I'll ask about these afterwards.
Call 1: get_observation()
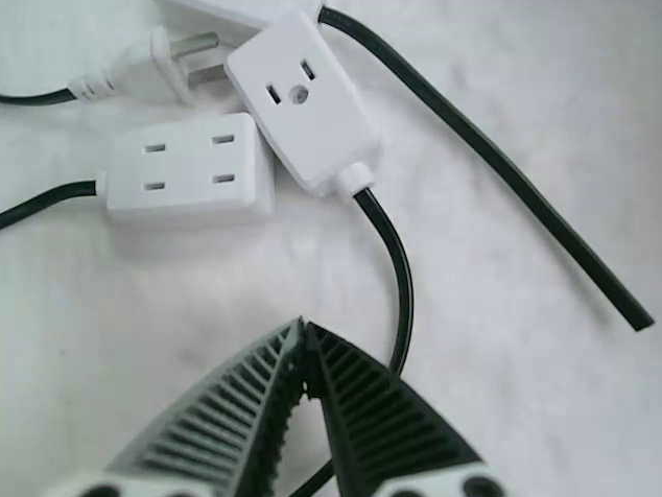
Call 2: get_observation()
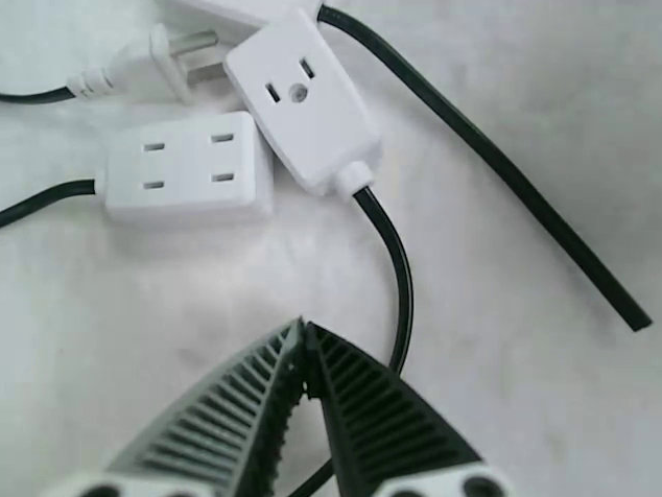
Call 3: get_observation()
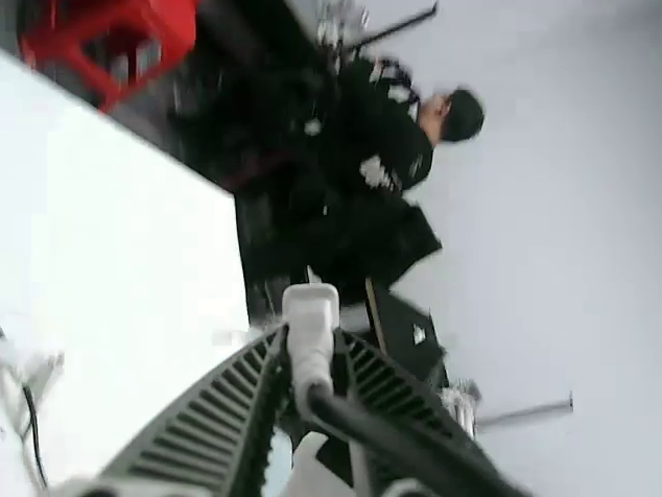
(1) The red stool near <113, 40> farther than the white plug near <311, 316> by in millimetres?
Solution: With the white plug near <311, 316> set to zero depth, the red stool near <113, 40> sits at 1407mm.
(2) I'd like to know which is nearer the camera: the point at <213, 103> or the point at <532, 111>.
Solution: Weighing the point at <213, 103> against the point at <532, 111> for camera distance, the nearer is the point at <213, 103>.
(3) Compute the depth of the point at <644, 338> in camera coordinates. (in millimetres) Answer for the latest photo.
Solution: The range from the camera to the point at <644, 338> is 2140mm.
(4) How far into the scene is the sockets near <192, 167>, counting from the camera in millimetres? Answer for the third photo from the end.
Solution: The sockets near <192, 167> sit 137mm from the camera.
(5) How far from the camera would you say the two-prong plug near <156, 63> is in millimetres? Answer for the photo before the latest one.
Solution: The two-prong plug near <156, 63> is at a depth of 156mm.
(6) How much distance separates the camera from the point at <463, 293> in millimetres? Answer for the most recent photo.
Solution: Measured from the camera, the point at <463, 293> is 2457mm away.
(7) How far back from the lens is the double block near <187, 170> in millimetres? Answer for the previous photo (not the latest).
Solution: The distance between the camera and the double block near <187, 170> comes out to 137mm.
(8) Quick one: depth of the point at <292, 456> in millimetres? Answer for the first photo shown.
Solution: The camera sees the point at <292, 456> at a depth of 136mm.
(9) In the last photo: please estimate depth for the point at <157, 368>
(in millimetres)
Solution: From the lens, the point at <157, 368> is about 557mm away.
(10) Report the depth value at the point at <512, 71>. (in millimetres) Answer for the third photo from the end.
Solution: The distance between the lens and the point at <512, 71> is 148mm.
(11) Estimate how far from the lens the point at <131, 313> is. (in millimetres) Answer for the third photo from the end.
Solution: The camera sees the point at <131, 313> at a depth of 156mm.
